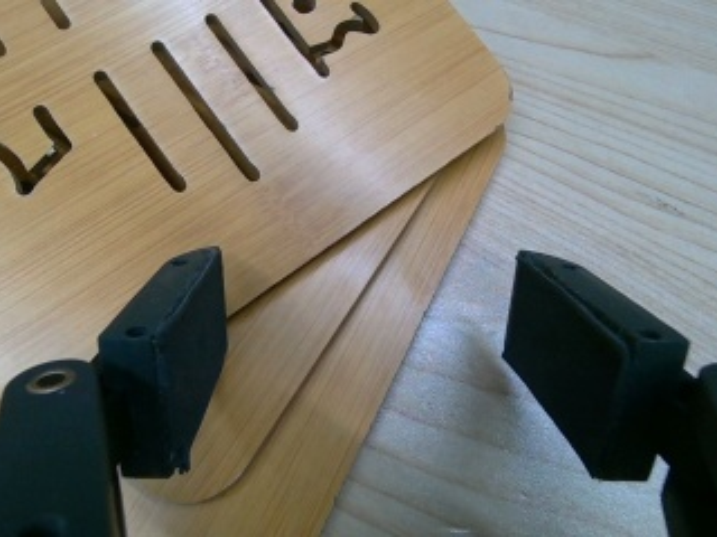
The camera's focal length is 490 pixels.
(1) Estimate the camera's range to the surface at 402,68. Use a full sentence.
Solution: The estimated depth of the surface at 402,68 from the camera is 5.3 in.
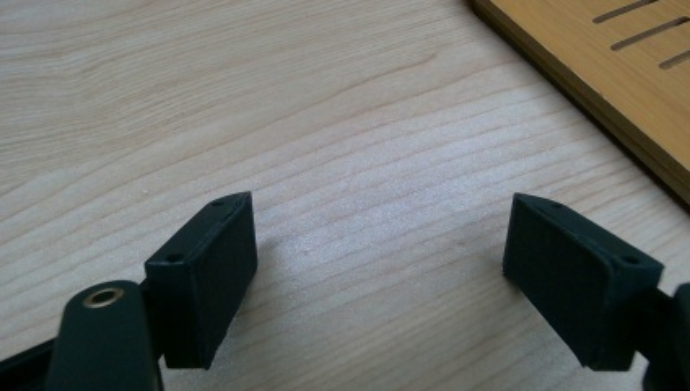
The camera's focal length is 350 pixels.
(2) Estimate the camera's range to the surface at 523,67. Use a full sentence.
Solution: The estimated depth of the surface at 523,67 from the camera is 5.6 in.
